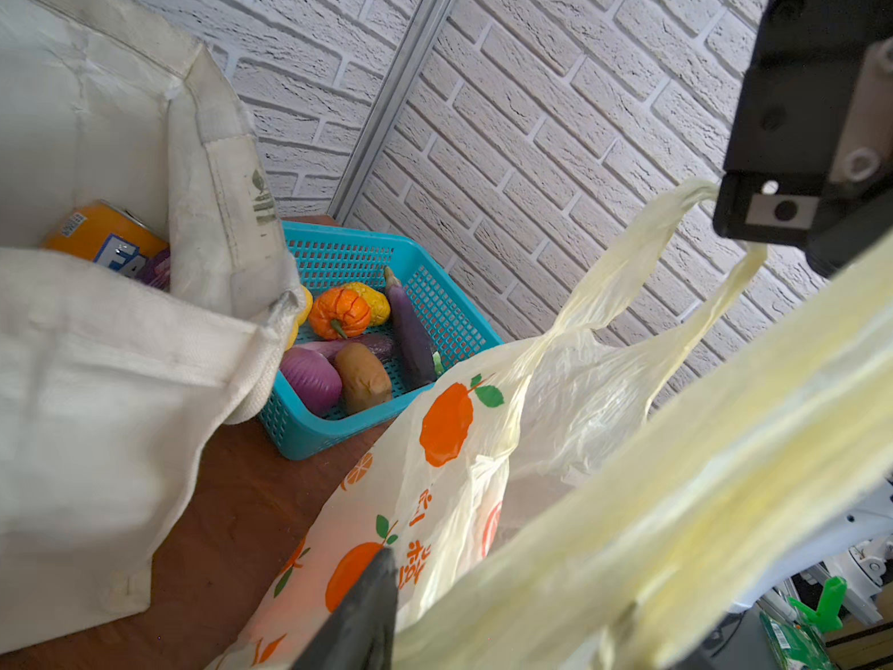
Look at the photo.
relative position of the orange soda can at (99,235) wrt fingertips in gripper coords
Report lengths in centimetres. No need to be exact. The arm brings its fingertips to the orange soda can at (99,235) by translating the gripper 30cm to the left, 3cm up and 24cm forward.
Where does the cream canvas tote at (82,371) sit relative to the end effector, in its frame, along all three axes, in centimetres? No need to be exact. The gripper-frame move from the fingertips to the cream canvas tote at (82,371) is 15cm to the left, 2cm up and 6cm forward.
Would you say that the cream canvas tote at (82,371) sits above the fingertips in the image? Yes.
